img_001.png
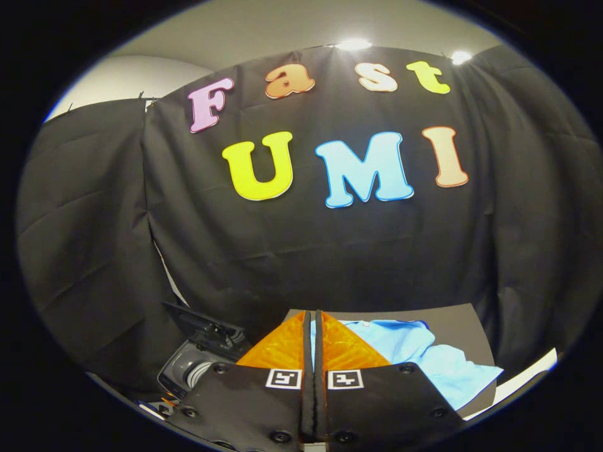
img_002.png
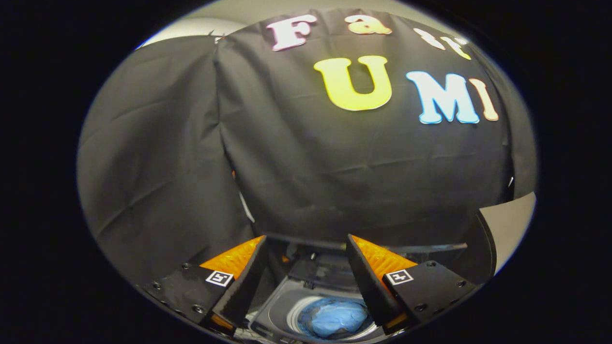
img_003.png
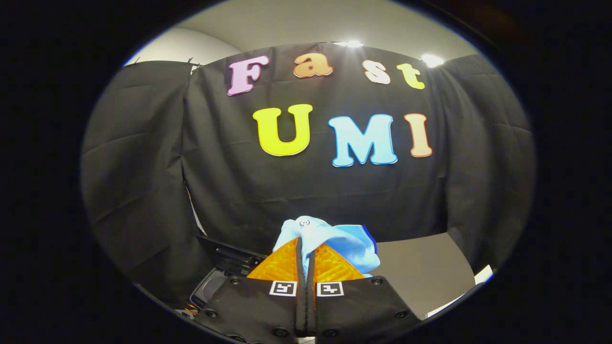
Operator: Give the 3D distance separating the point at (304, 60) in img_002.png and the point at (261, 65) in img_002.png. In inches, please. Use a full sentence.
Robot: The point at (261, 65) in img_002.png lies at a distance from the point at (304, 60) in img_002.png of about 7.8 in.
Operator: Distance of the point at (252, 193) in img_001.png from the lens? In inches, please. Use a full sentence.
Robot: The point at (252, 193) in img_001.png lies at roughly 33.9 in from the camera.
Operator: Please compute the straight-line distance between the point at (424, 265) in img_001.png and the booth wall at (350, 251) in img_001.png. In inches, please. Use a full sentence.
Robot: The Euclidean distance from the point at (424, 265) in img_001.png to the booth wall at (350, 251) in img_001.png measures 14.0 in.
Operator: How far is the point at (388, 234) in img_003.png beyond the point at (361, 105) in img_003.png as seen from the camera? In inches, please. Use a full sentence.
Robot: Behind the point at (361, 105) in img_003.png, at a greater camera distance, sits the point at (388, 234) in img_003.png, by 5.1 in.
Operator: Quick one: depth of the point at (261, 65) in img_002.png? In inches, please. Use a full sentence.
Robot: Measured from the camera, the point at (261, 65) in img_002.png is 20.9 in away.
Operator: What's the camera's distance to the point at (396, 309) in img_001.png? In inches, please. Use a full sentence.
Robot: By my estimate, the point at (396, 309) in img_001.png is 33.4 in from the camera.
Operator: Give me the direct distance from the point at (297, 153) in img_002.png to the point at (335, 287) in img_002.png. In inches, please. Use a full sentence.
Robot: The distance separating the point at (297, 153) in img_002.png and the point at (335, 287) in img_002.png is roughly 22.6 in.
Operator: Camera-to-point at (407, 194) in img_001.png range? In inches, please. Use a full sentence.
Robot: The point at (407, 194) in img_001.png lies at roughly 28.2 in from the camera.
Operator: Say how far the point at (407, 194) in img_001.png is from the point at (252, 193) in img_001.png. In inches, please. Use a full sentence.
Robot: The point at (407, 194) in img_001.png and the point at (252, 193) in img_001.png are 25.6 in apart.
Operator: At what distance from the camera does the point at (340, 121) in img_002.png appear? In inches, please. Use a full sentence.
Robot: Along the camera's viewing axis, the point at (340, 121) in img_002.png is 24.1 in out.
